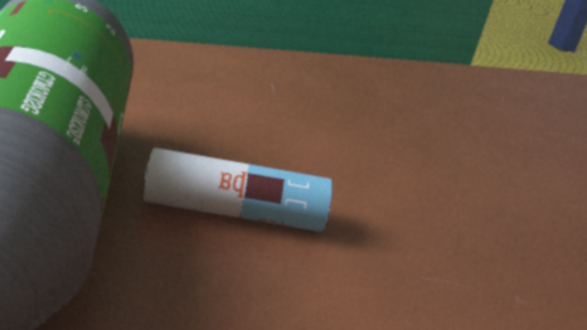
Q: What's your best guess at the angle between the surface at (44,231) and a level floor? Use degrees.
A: approximately 57°
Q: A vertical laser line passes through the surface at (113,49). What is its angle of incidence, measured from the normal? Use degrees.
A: approximately 52°
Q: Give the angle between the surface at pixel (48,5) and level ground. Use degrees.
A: approximately 4°
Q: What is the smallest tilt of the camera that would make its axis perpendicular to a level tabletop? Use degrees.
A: approximately 63°
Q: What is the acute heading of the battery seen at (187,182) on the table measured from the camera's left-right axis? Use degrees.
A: approximately 1°
